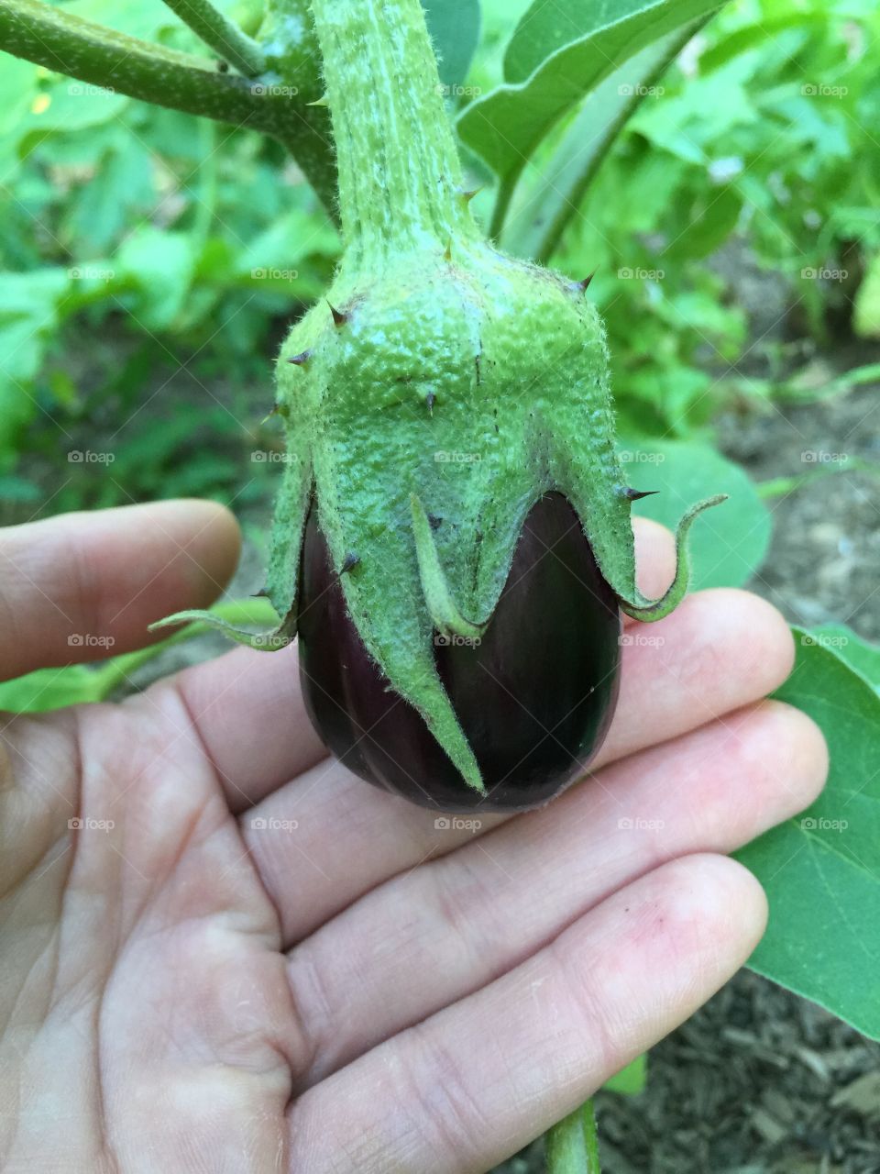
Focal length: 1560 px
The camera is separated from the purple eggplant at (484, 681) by 9 inches.
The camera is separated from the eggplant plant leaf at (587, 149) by 12 inches.
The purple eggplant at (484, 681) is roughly 2 inches across.
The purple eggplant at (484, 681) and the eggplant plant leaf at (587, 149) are 5 inches apart.
